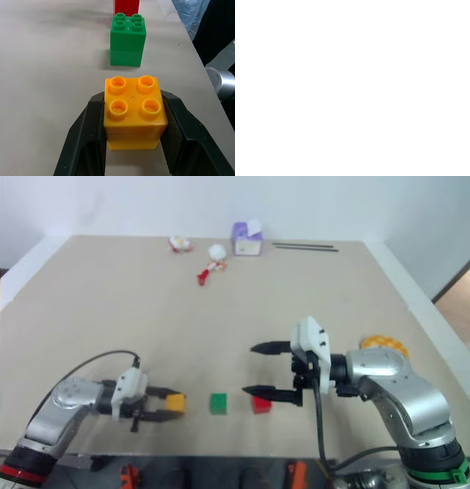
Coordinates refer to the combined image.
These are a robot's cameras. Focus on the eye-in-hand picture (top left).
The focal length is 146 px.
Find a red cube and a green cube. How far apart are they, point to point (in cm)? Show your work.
Red cube: pixel (126, 7), depth ≈ 18.0 cm
Green cube: pixel (127, 40), depth ≈ 12.8 cm
Offset across the image ≈ 6.0 cm
Depth offset = 18.0 − 12.8 = 5.2 cm
Straight-line distance = √(offset across the image² + depth offset²) = √(6.0² + 5.2²) = 7.9 cm
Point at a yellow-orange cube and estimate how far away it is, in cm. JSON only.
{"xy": [133, 111], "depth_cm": 7.4}
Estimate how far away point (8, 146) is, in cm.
9.3
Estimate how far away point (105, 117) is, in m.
0.073
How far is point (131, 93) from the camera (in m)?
0.082
